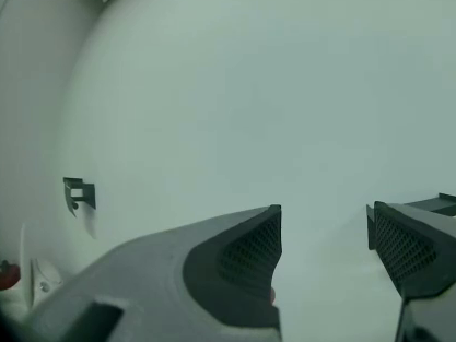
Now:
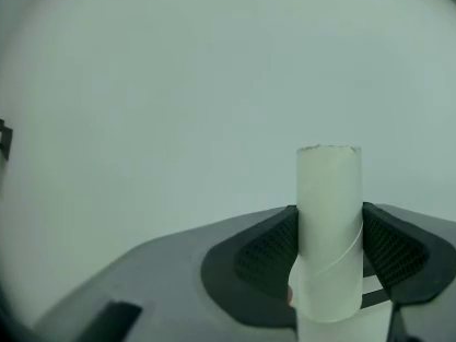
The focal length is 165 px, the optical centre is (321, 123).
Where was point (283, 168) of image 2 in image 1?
[331, 166]
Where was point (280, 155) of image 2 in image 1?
[327, 157]
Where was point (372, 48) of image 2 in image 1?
[385, 46]
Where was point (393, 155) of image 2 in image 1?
[418, 140]
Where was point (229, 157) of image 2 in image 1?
[291, 165]
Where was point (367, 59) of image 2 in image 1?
[383, 59]
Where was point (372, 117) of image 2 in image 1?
[395, 111]
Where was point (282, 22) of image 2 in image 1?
[303, 47]
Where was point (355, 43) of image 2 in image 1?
[369, 46]
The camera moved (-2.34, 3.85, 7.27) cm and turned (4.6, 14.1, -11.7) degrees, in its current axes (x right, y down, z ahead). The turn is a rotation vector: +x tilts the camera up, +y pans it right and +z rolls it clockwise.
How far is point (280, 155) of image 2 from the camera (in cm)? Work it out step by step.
Same point in image 1: (327, 157)
Lens distortion: small
With the camera's turn undone = (327, 157) rotated by (-4.6, -14.1, 11.7) degrees = (277, 168)
Parallax in y = 168 - 155 = 13 px
Pixels from centre = 168 - 123 = 45 px
Depth = (focal length × move down - pixels from centre × move ahead) / parallax = (165 × 3.85 - 45 × 7.27) / 13 = (635.25 - 327.15) / 13 = 308.1 / 13 = 23.7 cm
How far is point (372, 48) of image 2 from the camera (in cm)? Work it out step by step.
Same point in image 1: (385, 46)
Lens distortion: too large to triangulate
Depth ≈ 36.5 cm
